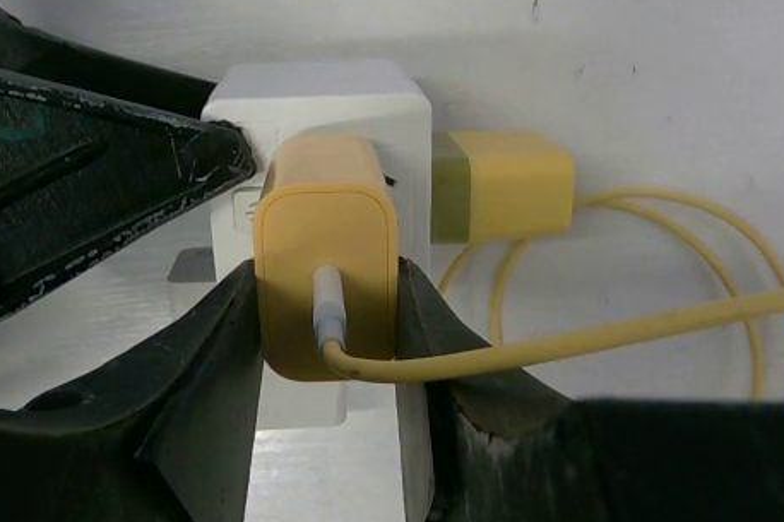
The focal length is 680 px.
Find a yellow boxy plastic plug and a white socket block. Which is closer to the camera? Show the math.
Yellow boxy plastic plug: at (326, 214), depth: about 13.2 cm
White socket block: at (276, 103), depth: about 16.9 cm
Depths: 13.2 < 16.9
Answer: yellow boxy plastic plug
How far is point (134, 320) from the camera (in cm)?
24.8
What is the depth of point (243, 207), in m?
0.177
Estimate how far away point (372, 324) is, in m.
0.137
